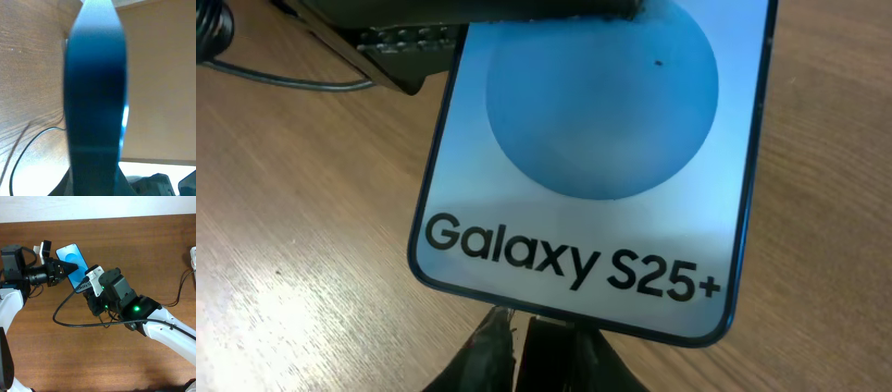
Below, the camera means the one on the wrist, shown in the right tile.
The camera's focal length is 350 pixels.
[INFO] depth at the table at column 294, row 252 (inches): 13
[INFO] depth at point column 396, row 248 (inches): 12
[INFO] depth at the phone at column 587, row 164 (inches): 3
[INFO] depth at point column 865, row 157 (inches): 10
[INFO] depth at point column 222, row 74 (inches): 19
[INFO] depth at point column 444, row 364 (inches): 10
